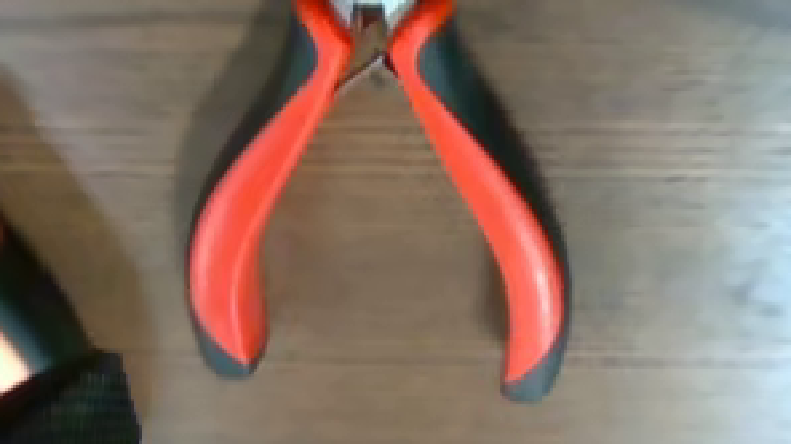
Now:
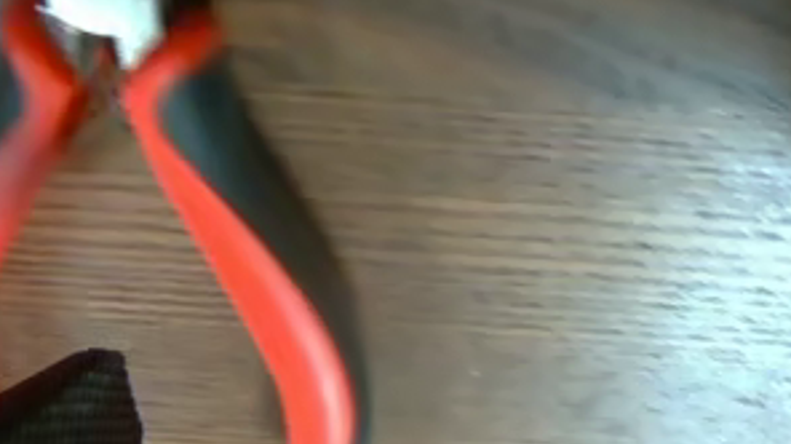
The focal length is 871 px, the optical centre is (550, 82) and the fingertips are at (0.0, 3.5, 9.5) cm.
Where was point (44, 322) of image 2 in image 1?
[306, 245]
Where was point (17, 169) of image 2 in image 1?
[304, 118]
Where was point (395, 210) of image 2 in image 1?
[587, 134]
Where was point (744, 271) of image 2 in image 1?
out of view
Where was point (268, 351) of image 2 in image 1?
[498, 259]
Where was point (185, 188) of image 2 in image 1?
[436, 122]
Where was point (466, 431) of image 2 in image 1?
[645, 319]
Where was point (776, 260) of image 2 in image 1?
out of view
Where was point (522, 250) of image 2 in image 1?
[689, 160]
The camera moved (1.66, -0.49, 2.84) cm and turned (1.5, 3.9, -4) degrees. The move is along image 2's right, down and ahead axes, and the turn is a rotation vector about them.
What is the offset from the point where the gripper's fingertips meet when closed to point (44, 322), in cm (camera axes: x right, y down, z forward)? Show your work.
In image 1: (306, 245)
Lens distortion: small
Without the rotation = (306, 245) rotated by (-1.5, -3.9, 4) degrees = (227, 253)
Parallax in x = 227 − 44 = 183 px
Pixels from centre = 227 − 550 = -323 px
Depth = (focal length × move right − pixels from centre × move ahead) ÷ parallax = (871 × 1.66 − (-323) × 2.84) ÷ 183 = (1445.86 − (-917.32)) ÷ 183 = 2363.18 ÷ 183 = 12.9 cm
Right of the camera = (x − centre x) × depth ÷ focal length = (44 − 550) × 12.9 ÷ 871 = -7.5 cm
Down from the camera = (y − centre y) × depth ÷ focal length = (322 − 82) × 12.9 ÷ 871 = 3.6 cm
Offset = (right, down, depth) − fingertips = (-7.5, 3.6, 12.9) − (0.0, 3.5, 9.5) = (-7.5, 0.1, 3.4) cm
Is that point where the fingertips would close? no
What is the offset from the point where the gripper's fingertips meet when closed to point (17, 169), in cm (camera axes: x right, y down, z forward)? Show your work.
In image 1: (304, 118)
Lens distortion: small
Without the rotation = (304, 118) rotated by (-1.5, -3.9, 4) degrees = (236, 122)
Parallax in x = 236 − 17 = 219 px
Pixels from centre = 236 − 550 = -314 px
Depth = (focal length × move right − pixels from centre × move ahead) ÷ parallax = (871 × 1.66 − (-314) × 2.84) ÷ 219 = (1445.86 − (-891.76)) ÷ 219 = 2337.62 ÷ 219 = 10.7 cm
Right of the camera = (x − centre x) × depth ÷ focal length = (17 − 550) × 10.7 ÷ 871 = -6.5 cm
Down from the camera = (y − centre y) × depth ÷ focal length = (169 − 82) × 10.7 ÷ 871 = 1.1 cm
Offset = (right, down, depth) − fingertips = (-6.5, 1.1, 10.7) − (0.0, 3.5, 9.5) = (-6.5, -2.4, 1.2) cm
Is that point where the fingertips would close? no
